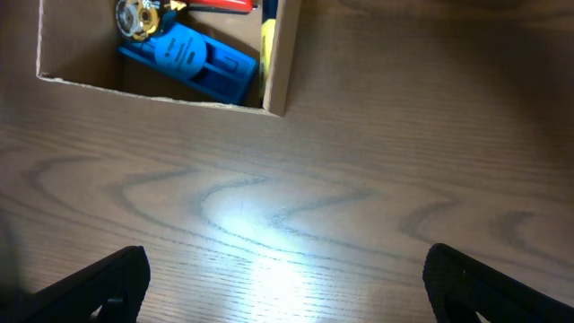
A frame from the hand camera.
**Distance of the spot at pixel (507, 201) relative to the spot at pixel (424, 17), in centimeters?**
20.5 cm.

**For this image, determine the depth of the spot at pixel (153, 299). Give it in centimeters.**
35.0 cm.

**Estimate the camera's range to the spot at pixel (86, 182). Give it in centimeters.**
34.4 cm.

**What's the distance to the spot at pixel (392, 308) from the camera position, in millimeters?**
320 mm.

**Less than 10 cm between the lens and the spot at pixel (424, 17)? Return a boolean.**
False

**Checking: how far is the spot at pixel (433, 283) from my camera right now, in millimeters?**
88 mm.

